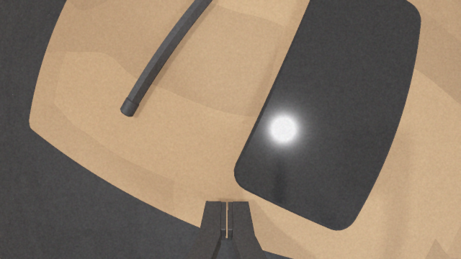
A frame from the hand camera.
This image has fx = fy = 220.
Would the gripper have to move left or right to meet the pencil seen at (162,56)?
left
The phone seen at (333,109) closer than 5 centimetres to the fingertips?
No
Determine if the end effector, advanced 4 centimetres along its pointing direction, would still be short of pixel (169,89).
Yes
